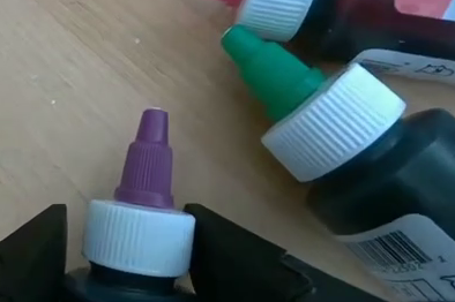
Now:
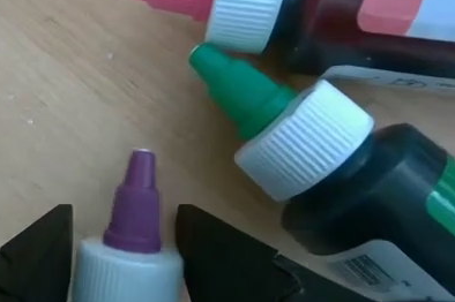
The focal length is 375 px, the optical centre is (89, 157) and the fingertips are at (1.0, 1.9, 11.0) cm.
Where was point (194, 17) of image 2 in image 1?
[227, 2]
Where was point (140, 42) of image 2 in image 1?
[166, 28]
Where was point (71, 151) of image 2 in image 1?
[92, 132]
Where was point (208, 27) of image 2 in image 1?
[240, 10]
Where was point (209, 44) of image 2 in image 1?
[242, 25]
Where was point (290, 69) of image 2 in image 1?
[320, 54]
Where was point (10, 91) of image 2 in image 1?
[34, 71]
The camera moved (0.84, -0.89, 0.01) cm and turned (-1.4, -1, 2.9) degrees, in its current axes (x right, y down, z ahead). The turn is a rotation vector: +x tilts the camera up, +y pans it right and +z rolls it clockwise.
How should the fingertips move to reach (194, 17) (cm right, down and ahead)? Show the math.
Same point in image 1: (227, 2)
Lens distortion: small
Without the rotation = (227, 2) rotated by (1.4, 1, -2.9) degrees = (228, -17)
Disparity in x = 228 - 194 = 34 px
Pixels from centre = 228 - 89 = 139 px
Depth = (focal length · move right - pixels from centre · move ahead) / disparity = (375 · 0.84 - 139 · 0.01) / 34 = (315 - 1.39) / 34 = 313.61 / 34 = 9.2 cm
Right of the camera = (x - centre x) · depth / focal length = (194 - 89) · 9.2 / 375 = 2.6 cm
Down from the camera = (y - centre y) · depth / focal length = (17 - 157) · 9.2 / 375 = -3.4 cm
Offset = (right, down, depth) - fingertips = (2.6, -3.4, 9.2) - (1.0, 1.9, 11.0) = (1.6, -5.3, -1.8) cm
Would the fingertips close on that exact spot? no
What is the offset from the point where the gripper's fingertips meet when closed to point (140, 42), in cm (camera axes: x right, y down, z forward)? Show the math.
Same point in image 1: (166, 28)
Lens distortion: small
Without the rotation = (166, 28) rotated by (1.4, 1, -2.9) degrees = (167, 13)
Disparity in y = 13 - 42 = -29 px
Pixels from centre = 13 - 157 = -144 px
Depth = (focal length · move down - pixels from centre · move ahead) / disparity = (375 · (-0.89) - (-144) · 0.01) / (-29) = (-333.75 - (-1.44)) / (-29) = -332.31 / (-29) = 11.5 cm
Right of the camera = (x - centre x) · depth / focal length = (140 - 89) · 11.5 / 375 = 1.6 cm
Down from the camera = (y - centre y) · depth / focal length = (42 - 157) · 11.5 / 375 = -3.5 cm
Offset = (right, down, depth) - fingertips = (1.6, -3.5, 11.5) - (1.0, 1.9, 11.0) = (0.6, -5.4, 0.5) cm
Would the fingertips close on that exact spot? no
